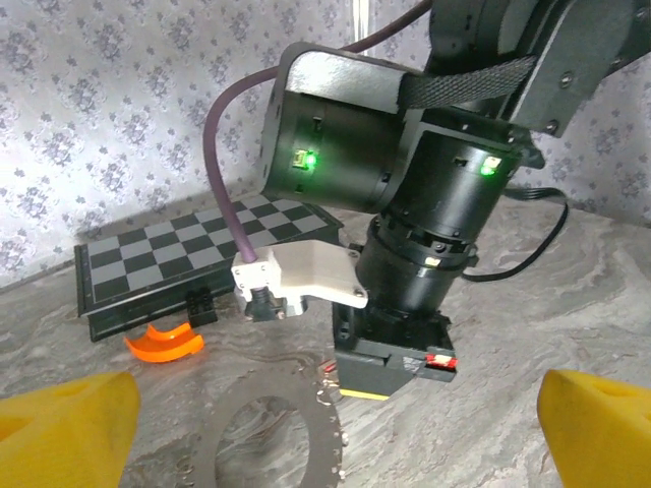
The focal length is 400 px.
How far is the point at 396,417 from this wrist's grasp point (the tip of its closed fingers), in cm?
30.7

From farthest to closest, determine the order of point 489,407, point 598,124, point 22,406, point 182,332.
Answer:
1. point 598,124
2. point 182,332
3. point 489,407
4. point 22,406

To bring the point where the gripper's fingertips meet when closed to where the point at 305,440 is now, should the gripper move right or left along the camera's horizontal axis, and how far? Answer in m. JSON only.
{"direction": "left", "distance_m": 0.023}

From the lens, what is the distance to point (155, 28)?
2.042 feet

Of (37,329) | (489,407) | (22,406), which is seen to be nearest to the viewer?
(22,406)

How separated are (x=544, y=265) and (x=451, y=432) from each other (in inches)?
12.04

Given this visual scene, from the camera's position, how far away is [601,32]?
14.6cm

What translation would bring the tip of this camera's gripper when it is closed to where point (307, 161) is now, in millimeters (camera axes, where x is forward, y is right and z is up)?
(72, -11, 69)

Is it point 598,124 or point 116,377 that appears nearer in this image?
point 116,377

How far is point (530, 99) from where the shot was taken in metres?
0.158

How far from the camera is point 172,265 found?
52.5cm

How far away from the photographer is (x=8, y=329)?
0.496 meters

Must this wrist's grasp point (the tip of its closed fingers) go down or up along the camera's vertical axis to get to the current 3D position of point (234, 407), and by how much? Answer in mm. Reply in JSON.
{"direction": "down", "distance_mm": 122}

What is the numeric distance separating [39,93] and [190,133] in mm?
230

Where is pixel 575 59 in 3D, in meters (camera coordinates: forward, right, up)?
(0.150, 0.093, 0.071)

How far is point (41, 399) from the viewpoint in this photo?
0.250 ft

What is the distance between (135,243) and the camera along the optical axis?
0.579 meters

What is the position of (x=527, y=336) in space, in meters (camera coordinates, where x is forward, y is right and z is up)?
(0.440, 0.219, -0.101)

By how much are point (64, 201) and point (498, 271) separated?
0.653 metres

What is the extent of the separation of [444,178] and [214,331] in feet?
1.209

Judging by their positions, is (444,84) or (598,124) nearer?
(444,84)

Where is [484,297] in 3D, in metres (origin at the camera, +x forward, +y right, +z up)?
(0.499, 0.193, -0.066)

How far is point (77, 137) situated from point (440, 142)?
0.608 meters

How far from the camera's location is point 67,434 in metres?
0.071

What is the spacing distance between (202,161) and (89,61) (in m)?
0.237

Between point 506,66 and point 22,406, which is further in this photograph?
point 506,66

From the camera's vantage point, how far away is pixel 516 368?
15.95 inches
